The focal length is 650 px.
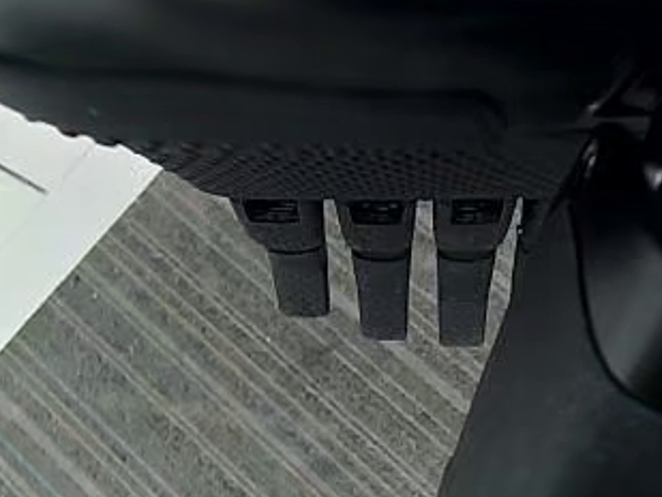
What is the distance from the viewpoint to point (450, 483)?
77 millimetres

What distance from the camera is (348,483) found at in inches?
22.97

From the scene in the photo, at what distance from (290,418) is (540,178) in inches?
22.36

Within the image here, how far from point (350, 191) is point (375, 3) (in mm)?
36

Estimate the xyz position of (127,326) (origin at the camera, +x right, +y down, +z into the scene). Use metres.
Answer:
(-0.198, 0.080, 0.680)

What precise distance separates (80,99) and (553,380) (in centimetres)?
5.3

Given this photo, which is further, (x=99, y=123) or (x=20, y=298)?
(x=20, y=298)

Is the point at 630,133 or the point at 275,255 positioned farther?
the point at 275,255

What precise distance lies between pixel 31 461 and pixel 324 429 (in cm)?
29.5

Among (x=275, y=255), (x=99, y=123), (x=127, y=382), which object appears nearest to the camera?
(x=99, y=123)

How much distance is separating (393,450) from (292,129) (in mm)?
549

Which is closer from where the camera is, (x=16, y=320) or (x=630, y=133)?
(x=630, y=133)

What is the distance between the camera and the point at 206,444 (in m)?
0.629

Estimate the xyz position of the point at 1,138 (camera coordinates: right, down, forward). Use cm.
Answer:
(-24.9, -8.1, 56.1)

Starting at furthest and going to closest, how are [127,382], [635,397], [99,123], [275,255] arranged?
[127,382], [275,255], [99,123], [635,397]

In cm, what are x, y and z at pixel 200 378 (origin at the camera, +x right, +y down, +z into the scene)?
(-12.4, 12.7, 64.7)

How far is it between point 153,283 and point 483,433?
0.643m

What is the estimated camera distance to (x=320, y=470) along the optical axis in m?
0.593

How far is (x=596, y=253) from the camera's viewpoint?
0.055 meters

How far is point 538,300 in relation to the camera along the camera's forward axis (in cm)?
6.2

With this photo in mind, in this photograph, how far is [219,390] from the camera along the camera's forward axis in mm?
639

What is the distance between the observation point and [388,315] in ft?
0.549

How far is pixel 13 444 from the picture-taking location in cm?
68.1
